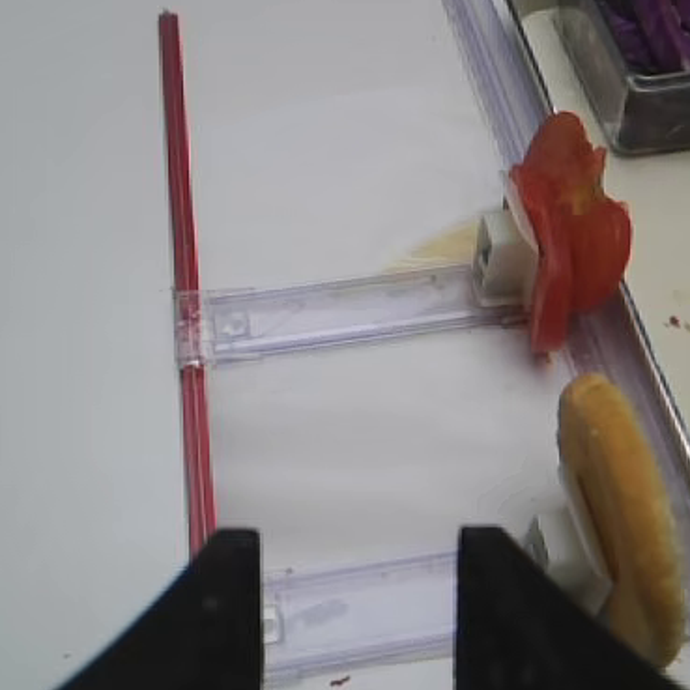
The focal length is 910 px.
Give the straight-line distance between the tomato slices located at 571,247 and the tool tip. ~27.6 centimetres
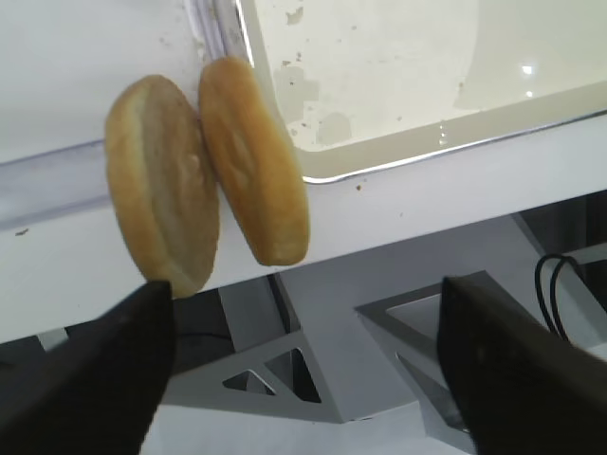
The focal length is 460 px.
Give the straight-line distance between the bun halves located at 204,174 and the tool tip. ~11.4 centimetres
